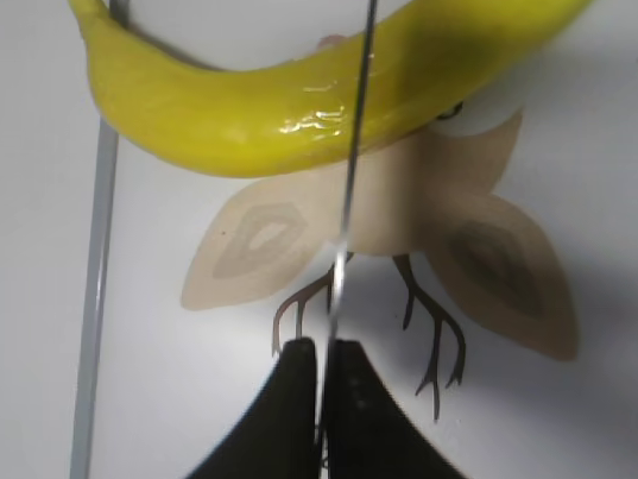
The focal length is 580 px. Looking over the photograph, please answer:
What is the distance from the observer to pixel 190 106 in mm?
183

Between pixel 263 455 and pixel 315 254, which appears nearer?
pixel 263 455

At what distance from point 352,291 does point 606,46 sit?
0.385 ft

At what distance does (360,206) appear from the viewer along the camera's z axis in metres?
0.207

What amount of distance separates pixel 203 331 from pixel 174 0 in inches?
4.88

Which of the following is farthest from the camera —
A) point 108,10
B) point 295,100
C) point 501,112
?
point 108,10

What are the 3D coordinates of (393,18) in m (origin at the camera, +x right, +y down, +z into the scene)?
(0.022, -0.066, 0.173)

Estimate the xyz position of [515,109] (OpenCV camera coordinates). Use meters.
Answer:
(0.066, -0.044, 0.198)

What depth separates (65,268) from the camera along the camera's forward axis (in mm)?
232

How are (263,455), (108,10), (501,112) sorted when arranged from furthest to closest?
1. (108,10)
2. (501,112)
3. (263,455)

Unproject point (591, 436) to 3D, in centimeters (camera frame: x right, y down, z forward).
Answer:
(9.1, 6.6, 19.8)

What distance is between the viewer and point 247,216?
21.4 cm

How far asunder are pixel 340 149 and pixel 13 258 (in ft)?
0.477

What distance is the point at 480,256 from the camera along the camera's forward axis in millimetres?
201

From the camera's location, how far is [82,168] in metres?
0.229

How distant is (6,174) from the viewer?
235 millimetres

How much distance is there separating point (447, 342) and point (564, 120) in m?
0.085

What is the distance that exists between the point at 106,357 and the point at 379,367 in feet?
0.345

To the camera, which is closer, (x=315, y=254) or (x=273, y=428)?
(x=273, y=428)

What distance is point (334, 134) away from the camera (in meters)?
0.178

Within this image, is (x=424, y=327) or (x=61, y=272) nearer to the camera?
(x=424, y=327)

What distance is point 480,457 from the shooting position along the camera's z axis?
20.4 cm

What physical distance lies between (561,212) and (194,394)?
0.146 m
